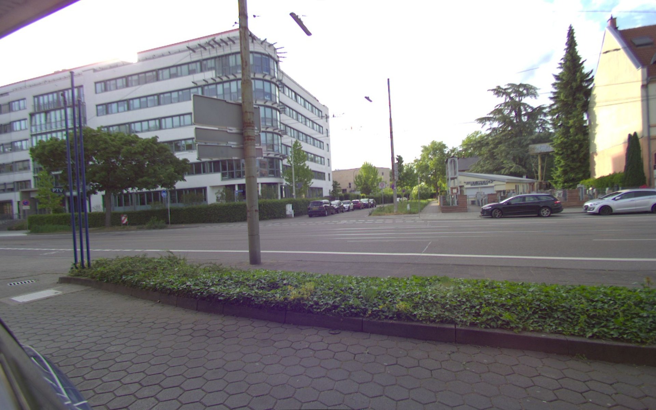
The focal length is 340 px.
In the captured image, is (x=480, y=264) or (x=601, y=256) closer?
(x=480, y=264)

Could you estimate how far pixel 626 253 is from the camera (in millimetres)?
8716

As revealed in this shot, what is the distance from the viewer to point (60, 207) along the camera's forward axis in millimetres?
46337

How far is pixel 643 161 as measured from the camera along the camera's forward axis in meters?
26.2

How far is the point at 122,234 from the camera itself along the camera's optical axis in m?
27.6

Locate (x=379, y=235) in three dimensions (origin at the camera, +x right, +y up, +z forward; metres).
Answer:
(2.59, -1.40, 15.56)

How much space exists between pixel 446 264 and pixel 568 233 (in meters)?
7.03

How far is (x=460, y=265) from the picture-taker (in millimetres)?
7979

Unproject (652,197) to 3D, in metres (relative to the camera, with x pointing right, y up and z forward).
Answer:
(19.65, 0.38, 20.33)

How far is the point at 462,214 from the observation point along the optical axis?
27.3 metres

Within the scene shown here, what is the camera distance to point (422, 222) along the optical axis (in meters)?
22.9

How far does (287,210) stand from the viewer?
112 feet

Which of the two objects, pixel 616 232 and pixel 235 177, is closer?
pixel 616 232

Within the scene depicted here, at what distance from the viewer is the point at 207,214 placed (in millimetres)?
32987

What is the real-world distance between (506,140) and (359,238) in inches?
2818

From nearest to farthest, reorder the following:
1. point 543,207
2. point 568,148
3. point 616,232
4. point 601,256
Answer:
point 601,256, point 616,232, point 543,207, point 568,148

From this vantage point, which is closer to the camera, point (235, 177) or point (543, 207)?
point (543, 207)

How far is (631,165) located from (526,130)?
167 ft

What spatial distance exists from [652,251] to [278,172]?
37703 mm

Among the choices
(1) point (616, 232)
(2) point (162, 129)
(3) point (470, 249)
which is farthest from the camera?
(2) point (162, 129)

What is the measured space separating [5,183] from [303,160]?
50.0m

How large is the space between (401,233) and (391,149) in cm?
1605

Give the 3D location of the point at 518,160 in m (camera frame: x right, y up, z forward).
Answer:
(42.38, 9.10, 74.04)
